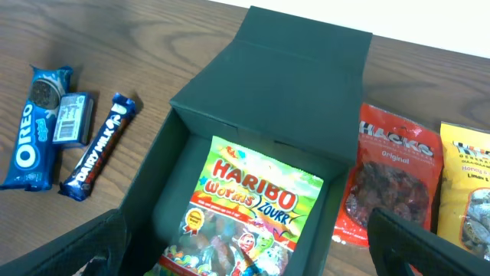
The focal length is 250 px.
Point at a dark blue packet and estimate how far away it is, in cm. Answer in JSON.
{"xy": [29, 175], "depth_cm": 31.1}
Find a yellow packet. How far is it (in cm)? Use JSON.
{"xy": [463, 226], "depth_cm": 25.3}
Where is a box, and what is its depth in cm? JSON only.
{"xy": [272, 96], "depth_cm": 29.6}
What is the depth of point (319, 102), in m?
0.29
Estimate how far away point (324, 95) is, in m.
0.31
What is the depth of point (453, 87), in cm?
33.8
